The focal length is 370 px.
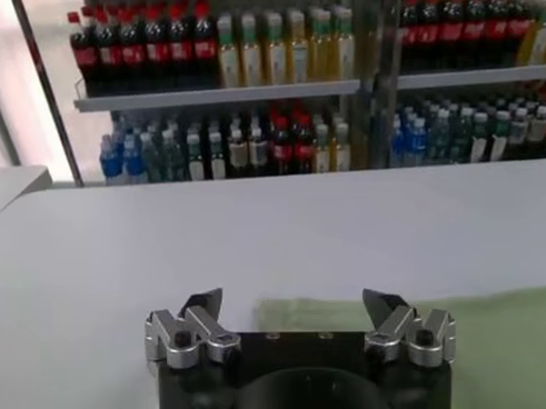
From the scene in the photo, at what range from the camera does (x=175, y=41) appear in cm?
102.6

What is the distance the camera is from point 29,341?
9.44 inches

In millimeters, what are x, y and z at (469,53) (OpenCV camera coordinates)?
(624, -477, 1153)

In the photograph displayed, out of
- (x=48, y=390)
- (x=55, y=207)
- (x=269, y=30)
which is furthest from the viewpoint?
(x=269, y=30)

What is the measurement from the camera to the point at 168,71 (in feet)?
3.521

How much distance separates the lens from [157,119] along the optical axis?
128.2cm

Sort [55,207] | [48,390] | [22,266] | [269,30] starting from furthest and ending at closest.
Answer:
[269,30]
[55,207]
[22,266]
[48,390]

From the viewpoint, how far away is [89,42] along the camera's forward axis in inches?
39.33

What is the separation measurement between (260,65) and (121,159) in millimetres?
524

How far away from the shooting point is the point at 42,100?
64.58 inches

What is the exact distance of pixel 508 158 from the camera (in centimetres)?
129.9

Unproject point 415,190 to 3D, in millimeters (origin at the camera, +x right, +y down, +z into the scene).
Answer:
(152, -15, 390)

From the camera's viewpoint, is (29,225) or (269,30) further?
(269,30)

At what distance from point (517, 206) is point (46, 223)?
469 mm

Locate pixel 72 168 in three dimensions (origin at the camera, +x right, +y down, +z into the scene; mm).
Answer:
(-588, -106, 1067)

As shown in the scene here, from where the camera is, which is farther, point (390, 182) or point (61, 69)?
point (61, 69)

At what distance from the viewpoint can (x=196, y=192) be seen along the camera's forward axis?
1.323 ft

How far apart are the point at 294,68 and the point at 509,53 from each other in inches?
27.74

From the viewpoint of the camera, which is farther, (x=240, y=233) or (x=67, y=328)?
(x=240, y=233)

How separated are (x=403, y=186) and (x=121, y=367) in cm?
31.8

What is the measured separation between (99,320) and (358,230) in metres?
0.224

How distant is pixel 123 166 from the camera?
116.4cm

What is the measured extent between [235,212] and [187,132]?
91.5 centimetres
